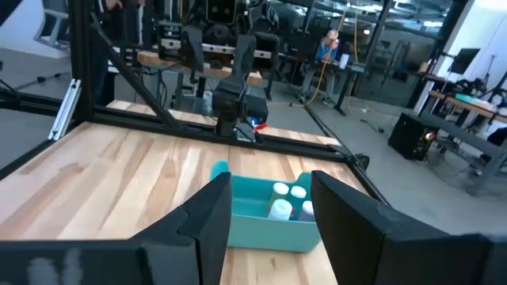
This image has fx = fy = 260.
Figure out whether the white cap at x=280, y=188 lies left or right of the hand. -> right
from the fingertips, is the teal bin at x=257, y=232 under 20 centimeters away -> no
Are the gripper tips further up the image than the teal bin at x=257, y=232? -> yes
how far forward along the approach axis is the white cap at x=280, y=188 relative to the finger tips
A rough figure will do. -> approximately 12 inches
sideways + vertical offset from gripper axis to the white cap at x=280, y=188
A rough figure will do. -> right by 2 inches; down by 7 inches
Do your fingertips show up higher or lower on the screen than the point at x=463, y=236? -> higher
